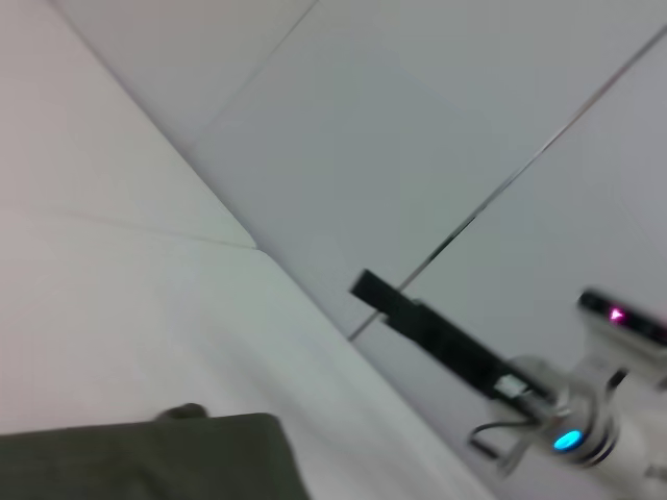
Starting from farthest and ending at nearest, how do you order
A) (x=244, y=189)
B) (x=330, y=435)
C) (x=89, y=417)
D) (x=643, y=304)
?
(x=244, y=189), (x=643, y=304), (x=330, y=435), (x=89, y=417)

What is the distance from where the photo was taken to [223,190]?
91.8 cm

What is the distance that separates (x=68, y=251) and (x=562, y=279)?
55.3cm

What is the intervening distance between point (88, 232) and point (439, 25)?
52.2 centimetres

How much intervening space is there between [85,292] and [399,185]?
18.49 inches

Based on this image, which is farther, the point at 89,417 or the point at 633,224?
the point at 633,224

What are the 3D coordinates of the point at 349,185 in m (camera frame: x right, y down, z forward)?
(0.031, -0.092, 0.853)

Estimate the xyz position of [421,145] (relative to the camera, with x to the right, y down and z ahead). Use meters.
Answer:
(0.123, -0.141, 0.822)

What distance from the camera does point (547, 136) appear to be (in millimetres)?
771

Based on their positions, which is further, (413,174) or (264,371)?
(413,174)

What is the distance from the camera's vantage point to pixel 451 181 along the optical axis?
31.80 inches

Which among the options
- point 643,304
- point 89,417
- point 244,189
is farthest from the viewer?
point 244,189

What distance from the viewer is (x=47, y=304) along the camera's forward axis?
1.366ft

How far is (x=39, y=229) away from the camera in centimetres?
48.5

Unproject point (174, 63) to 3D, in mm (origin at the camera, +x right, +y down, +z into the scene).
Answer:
(-224, -283, 944)

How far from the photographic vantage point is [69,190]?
22.65 inches

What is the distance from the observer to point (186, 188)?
83.8 cm

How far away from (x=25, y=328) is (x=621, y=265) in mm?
634

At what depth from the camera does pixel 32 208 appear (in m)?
0.501

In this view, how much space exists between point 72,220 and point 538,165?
53.2 cm

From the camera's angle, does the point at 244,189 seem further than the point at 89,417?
Yes

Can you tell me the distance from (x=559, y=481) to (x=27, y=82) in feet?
2.491

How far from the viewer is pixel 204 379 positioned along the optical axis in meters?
0.488
